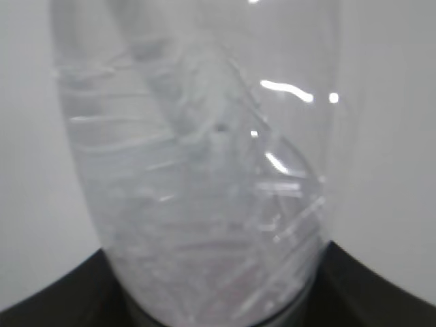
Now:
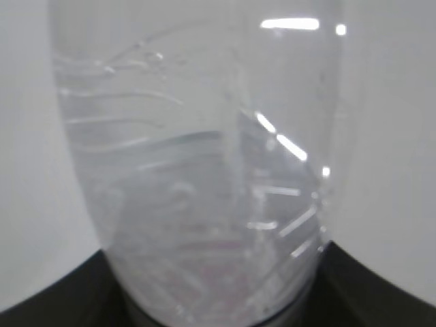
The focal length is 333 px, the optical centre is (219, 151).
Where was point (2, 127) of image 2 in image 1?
[35, 160]
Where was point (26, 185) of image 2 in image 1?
[72, 206]
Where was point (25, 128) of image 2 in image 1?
[56, 155]
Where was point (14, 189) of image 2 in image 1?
[62, 212]
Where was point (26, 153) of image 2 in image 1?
[64, 178]
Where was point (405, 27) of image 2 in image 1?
out of view
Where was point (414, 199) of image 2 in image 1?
out of view
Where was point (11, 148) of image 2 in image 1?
[48, 177]
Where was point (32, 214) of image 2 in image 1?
[85, 231]
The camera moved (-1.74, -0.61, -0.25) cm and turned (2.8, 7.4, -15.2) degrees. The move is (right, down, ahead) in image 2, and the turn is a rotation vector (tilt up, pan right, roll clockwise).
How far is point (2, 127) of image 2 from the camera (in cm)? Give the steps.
Match in image 1: (35, 160)
Lens distortion: small
Without the rotation = (35, 160) rotated by (-2.8, -7.4, 15.2) degrees = (-23, 119)
Shift in x = -23 - 2 = -25 px
Pixels from centre = -23 - 219 = -242 px
Depth = (focal length * move right - pixels from centre * move ahead) / shift = (333 * (-1.74) - (-242) * (-0.25)) / (-25) = (-579.42 - 60.5) / (-25) = -639.92 / (-25) = 25.6 cm
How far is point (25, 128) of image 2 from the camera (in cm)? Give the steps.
Match in image 1: (56, 155)
Lens distortion: small
Without the rotation = (56, 155) rotated by (-2.8, -7.4, 15.2) degrees = (2, 120)
Shift in x = 2 - 25 = -23 px
Pixels from centre = 2 - 219 = -217 px
Depth = (focal length * move right - pixels from centre * move ahead) / shift = (333 * (-1.74) - (-217) * (-0.25)) / (-23) = (-579.42 - 54.25) / (-23) = -633.67 / (-23) = 27.6 cm
